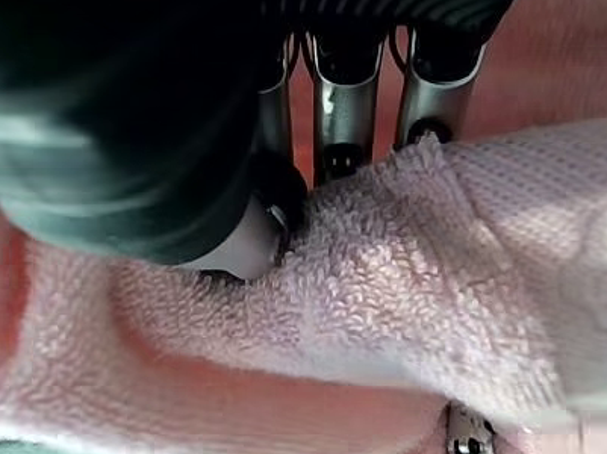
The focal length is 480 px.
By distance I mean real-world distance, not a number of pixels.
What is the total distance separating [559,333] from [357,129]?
0.249 feet

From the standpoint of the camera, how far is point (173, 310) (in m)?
0.098

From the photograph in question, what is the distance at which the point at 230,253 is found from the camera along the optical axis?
0.313ft

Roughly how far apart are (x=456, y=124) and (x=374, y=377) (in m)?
0.072

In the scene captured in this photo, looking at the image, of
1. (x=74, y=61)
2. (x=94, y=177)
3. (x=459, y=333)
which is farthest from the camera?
(x=459, y=333)

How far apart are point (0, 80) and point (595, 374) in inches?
6.39

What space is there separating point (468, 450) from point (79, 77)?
164mm

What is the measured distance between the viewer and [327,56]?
109mm

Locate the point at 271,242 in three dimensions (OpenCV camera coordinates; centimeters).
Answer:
(-0.7, 0.3, 10.2)

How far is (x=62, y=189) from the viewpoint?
7.2cm

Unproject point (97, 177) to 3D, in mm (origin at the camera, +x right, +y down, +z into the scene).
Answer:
(-30, -7, 70)

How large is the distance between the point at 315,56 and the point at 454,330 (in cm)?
6.6

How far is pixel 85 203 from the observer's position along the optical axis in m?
0.075

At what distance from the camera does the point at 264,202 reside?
0.100m

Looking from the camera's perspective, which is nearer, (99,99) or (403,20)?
(99,99)

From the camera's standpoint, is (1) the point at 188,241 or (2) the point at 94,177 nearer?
(2) the point at 94,177

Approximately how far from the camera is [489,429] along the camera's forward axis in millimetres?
156

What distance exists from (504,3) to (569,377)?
0.316 feet

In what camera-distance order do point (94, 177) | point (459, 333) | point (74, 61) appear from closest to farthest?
point (74, 61) → point (94, 177) → point (459, 333)

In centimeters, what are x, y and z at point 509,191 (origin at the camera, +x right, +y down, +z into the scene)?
(4.5, -0.8, 10.6)

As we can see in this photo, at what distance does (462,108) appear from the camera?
0.407ft

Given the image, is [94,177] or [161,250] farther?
[161,250]

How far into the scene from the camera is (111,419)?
0.093m
